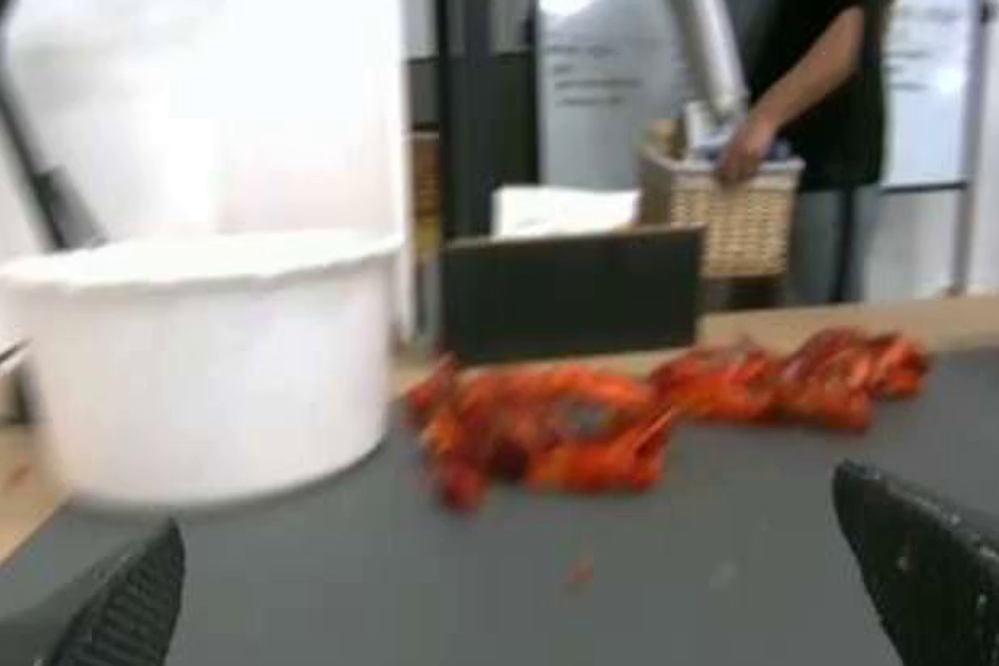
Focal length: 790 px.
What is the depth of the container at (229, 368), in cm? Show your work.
Physical size ≈ 17.9 cm
Edges: (34, 382), (388, 358)
Apparent size = √((388 − 34)² + (382 − 358)²) = 355 px
Depth = focal length × physical size / apparent size = 790 × 17.9 / 355 = 39.8 cm
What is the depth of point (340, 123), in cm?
76.8
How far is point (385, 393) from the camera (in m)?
0.463
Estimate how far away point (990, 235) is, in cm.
273.8
